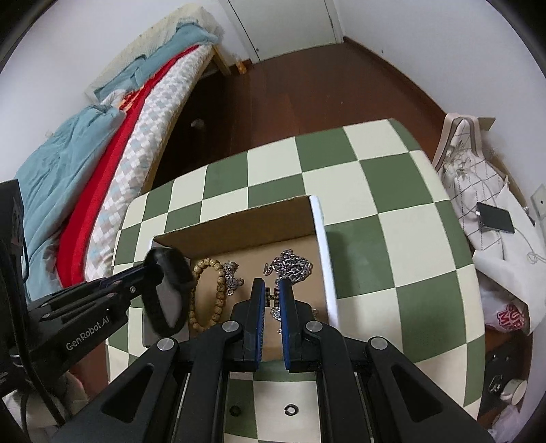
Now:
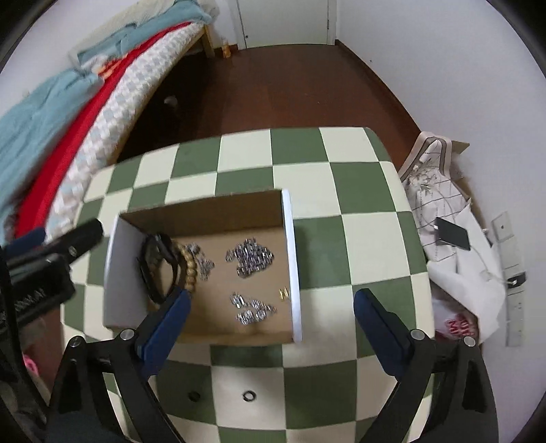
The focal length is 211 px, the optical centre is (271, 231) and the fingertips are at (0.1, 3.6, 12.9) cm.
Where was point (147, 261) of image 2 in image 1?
[186, 281]
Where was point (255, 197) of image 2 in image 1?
[284, 206]
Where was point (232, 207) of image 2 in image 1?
[264, 219]
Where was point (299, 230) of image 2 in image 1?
[335, 235]
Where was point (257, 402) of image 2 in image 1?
[299, 415]
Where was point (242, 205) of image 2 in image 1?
[273, 216]
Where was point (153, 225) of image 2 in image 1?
[188, 246]
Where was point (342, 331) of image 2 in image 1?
[388, 337]
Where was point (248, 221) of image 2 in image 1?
[281, 232]
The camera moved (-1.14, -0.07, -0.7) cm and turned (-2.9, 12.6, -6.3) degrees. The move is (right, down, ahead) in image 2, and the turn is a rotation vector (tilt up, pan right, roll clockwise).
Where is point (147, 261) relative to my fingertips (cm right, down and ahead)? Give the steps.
Match in image 1: (186, 281)
Lens distortion: too large to triangulate
Depth ≈ 21.7 cm
Right of the camera ≈ -14.7 cm
Down from the camera ≈ 3.5 cm
From the fingertips = (right, down, depth) − fingertips = (-14.7, 3.5, 21.7) − (0.1, 3.6, 12.9) = (-14.8, -0.1, 8.8) cm
Between the fingers? no
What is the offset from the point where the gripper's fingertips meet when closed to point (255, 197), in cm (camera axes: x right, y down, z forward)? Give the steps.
Match in image 1: (284, 206)
Lens distortion: small
With the camera's turn undone = (284, 206) rotated by (2.9, -12.6, 6.3) degrees = (241, 194)
Disparity in x = 241 − 255 = -14 px
Pixels from centre = 241 − 271 = -30 px
Depth = (focal length × move right − pixels from centre × move ahead) / disparity = (211 × (-1.14) − (-30) × (-0.7)) / (-14) = (-240.54 − 21) / (-14) = -261.54 / (-14) = 18.7 cm
Right of the camera = (x − centre x) × depth / focal length = (255 − 271) × 18.7 / 211 = -1.4 cm
Down from the camera = (y − centre y) × depth / focal length = (197 − 231) × 18.7 / 211 = -3.0 cm
From the fingertips = (right, down, depth) − fingertips = (-1.4, -3.0, 18.7) − (0.1, 3.6, 12.9) = (-1.5, -6.6, 5.8) cm
Between the fingers? no
